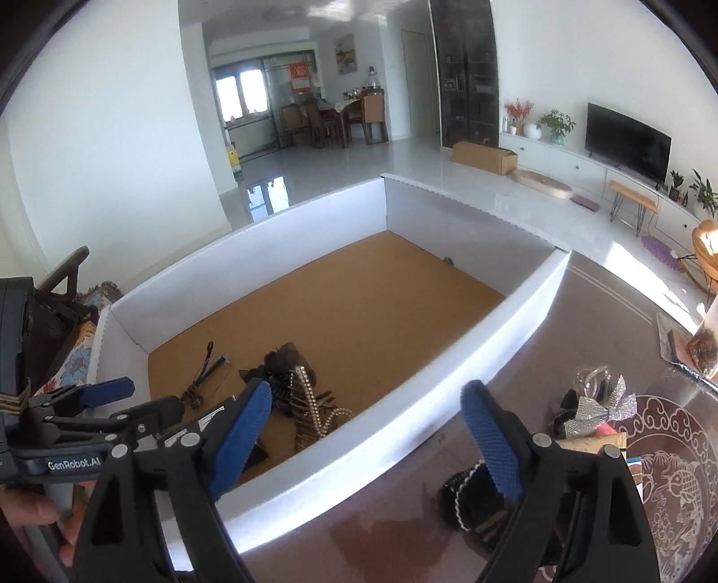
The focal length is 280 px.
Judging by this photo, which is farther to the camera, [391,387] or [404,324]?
[404,324]

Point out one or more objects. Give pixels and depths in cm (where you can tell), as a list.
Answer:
- silver bow (601,409)
- dark patterned table (583,314): 28.5 cm

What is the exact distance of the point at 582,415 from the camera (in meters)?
0.160

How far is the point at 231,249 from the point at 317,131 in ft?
14.867

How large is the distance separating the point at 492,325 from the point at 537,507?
13.7cm

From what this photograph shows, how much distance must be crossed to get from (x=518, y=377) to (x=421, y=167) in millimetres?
2763

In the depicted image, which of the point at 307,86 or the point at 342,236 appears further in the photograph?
the point at 307,86

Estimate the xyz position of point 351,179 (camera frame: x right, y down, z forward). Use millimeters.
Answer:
(-117, -1205, 2412)

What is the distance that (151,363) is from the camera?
1.010 ft

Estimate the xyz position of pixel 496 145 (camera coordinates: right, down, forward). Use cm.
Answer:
(142.4, -174.8, 236.4)

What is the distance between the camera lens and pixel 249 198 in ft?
8.028

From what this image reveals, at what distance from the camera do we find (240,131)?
3.879m

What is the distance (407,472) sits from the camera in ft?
0.639

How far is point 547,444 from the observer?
0.064m

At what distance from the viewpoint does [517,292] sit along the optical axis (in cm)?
18.8

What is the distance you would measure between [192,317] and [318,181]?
2.503 meters

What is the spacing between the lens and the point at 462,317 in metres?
0.311

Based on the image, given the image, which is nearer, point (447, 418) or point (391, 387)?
point (447, 418)
